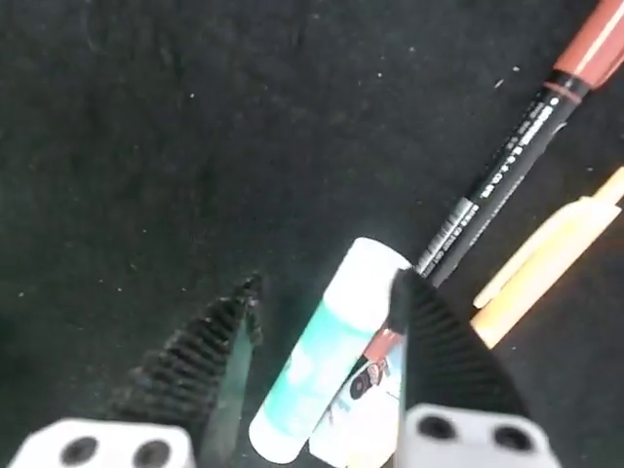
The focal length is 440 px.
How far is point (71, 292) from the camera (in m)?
0.149
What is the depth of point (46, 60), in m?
0.123
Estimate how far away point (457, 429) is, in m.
0.077
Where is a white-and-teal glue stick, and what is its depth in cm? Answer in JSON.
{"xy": [322, 370], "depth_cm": 14.0}
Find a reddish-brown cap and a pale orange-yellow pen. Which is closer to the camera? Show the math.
Reddish-brown cap: at (593, 47), depth ~ 11.2 cm
Pale orange-yellow pen: at (546, 258), depth ~ 13.6 cm
Comparison: 11.2 < 13.6
Closer: reddish-brown cap
